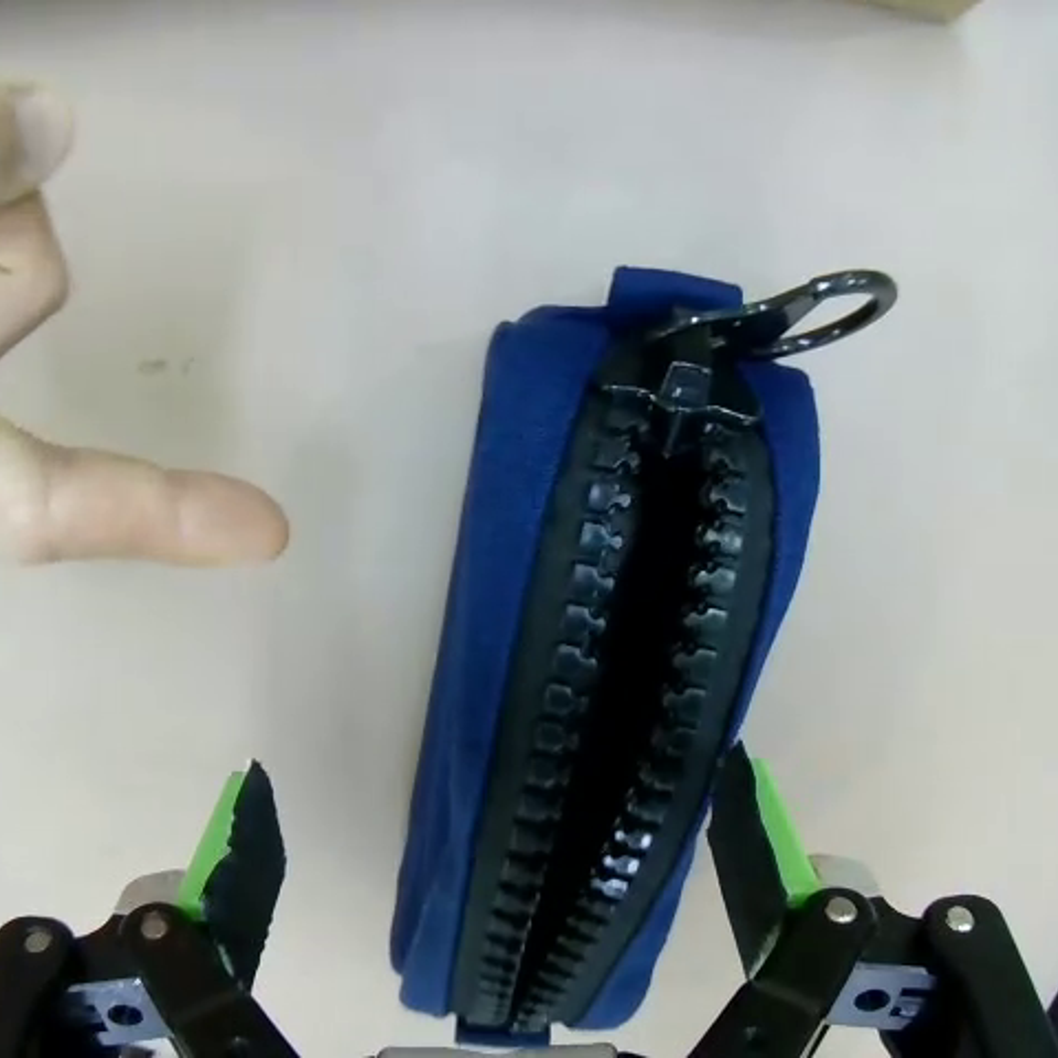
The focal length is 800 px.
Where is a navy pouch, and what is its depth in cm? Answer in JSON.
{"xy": [646, 472], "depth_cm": 14.8}
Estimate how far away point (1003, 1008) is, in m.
0.065
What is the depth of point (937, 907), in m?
0.085
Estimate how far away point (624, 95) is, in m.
0.211
